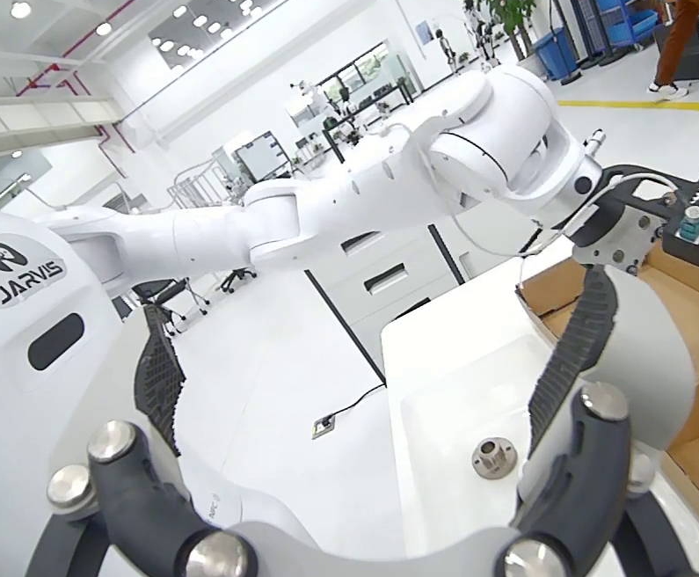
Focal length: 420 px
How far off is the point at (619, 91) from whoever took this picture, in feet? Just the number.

11.4

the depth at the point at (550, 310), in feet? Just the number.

2.2

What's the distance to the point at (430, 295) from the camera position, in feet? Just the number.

3.9

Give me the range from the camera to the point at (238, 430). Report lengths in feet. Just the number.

8.1

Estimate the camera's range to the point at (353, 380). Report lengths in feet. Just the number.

7.1

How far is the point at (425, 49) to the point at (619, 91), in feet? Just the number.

10.7

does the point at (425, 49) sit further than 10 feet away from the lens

yes

